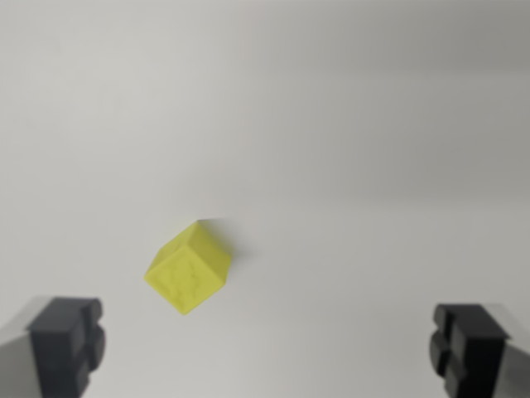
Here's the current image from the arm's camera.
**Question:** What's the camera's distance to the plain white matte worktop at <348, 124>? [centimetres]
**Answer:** 38.4 cm

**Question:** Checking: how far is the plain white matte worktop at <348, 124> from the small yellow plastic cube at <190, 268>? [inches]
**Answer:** 7.7 in

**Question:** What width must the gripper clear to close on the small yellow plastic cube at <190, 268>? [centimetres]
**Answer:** 8.2 cm

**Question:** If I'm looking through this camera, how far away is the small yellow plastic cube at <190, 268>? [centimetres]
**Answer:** 38.3 cm

